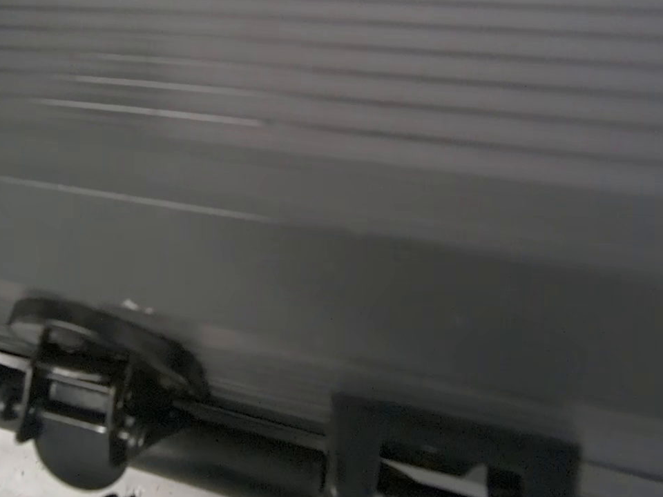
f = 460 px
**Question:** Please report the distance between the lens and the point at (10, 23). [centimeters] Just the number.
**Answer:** 6.8

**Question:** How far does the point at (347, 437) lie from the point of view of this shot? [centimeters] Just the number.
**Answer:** 7.6

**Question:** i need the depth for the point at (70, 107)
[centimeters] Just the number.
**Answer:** 6.2

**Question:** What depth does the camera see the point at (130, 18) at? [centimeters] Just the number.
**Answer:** 6.9

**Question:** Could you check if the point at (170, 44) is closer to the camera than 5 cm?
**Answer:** No

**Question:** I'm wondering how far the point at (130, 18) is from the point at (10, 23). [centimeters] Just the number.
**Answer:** 2.2

